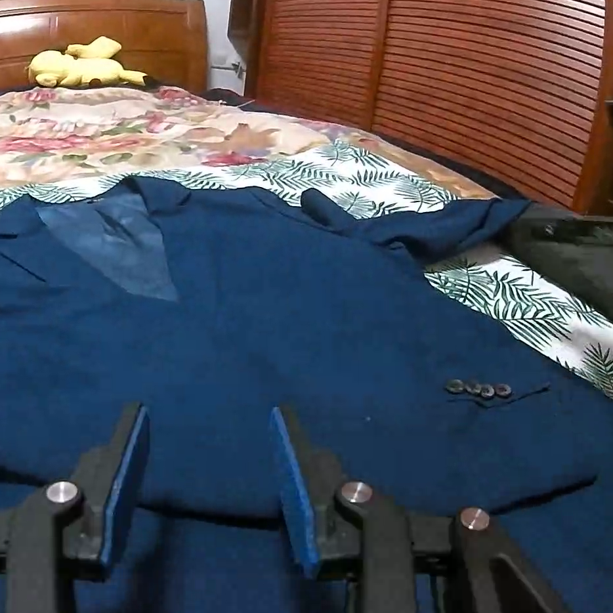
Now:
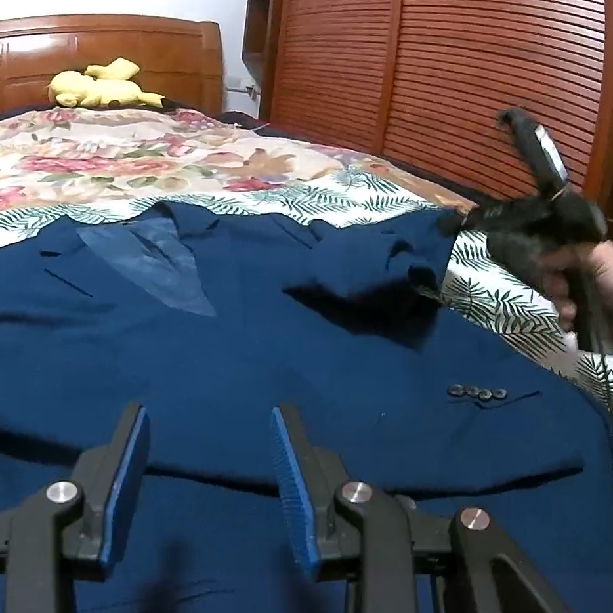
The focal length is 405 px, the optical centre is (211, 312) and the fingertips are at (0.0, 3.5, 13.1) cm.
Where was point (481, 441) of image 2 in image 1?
[483, 447]
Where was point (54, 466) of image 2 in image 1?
out of view
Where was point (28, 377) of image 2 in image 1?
out of view
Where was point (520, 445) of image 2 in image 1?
[527, 452]
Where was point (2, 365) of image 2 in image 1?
out of view
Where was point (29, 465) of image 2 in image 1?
out of view
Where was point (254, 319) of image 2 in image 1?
[227, 305]
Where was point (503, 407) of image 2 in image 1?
[507, 407]
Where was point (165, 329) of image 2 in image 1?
[123, 317]
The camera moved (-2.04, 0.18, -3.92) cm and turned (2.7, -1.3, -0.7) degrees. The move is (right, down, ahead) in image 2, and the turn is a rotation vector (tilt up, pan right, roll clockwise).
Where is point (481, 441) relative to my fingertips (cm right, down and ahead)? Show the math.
Match in image 1: (483, 447)
Lens distortion: large, but it mostly cancels out here
With the camera's turn undone = (483, 447) rotated by (-2.7, 1.3, 0.7) degrees = (500, 474)
Disparity in y = 474 - 441 = 33 px
Pixels from centre = 474 - 312 = 162 px
Depth = (focal length · move down - pixels from centre · move ahead) / disparity = (405 · 0.18 - 162 · (-3.92)) / 33 = (72.9 - (-635.04)) / 33 = 707.94 / 33 = 21.5 cm
Right of the camera ≈ 17.9 cm
Down from the camera ≈ 8.6 cm
From the fingertips = (right, down, depth) - fingertips = (17.9, 8.6, 21.5) - (0.0, 3.5, 13.1) = (17.9, 5.1, 8.4) cm
Between the fingers? no
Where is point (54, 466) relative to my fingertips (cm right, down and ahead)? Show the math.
Match in image 1: out of view, so can't triangulate
Depth by eye ≈ 17.9 cm
Right of the camera ≈ -7.8 cm
Down from the camera ≈ 7.6 cm
From the fingertips = (right, down, depth) - fingertips = (-7.8, 7.6, 17.9) - (0.0, 3.5, 13.1) = (-7.8, 4.1, 4.8) cm
Between the fingers? no
